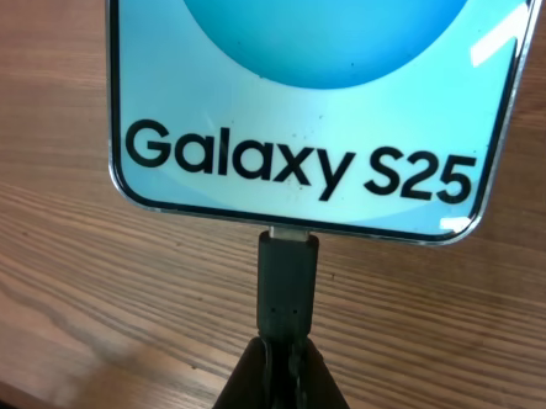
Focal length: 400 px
Prompt: Let me know the depth of point (252,381).
[a] 11 cm
[b] 7 cm
Response: [b] 7 cm

Prompt: the depth at point (28,345)?
[a] 9 cm
[b] 25 cm
[c] 15 cm
[d] 43 cm
Response: [d] 43 cm

Prompt: Out of point (509,383) and point (229,22), which one is the farther away?
[a] point (229,22)
[b] point (509,383)
Response: [b] point (509,383)

Prompt: Need depth of point (317,129) from the camera.
[a] 20 cm
[b] 10 cm
[c] 7 cm
[d] 14 cm
Response: [c] 7 cm

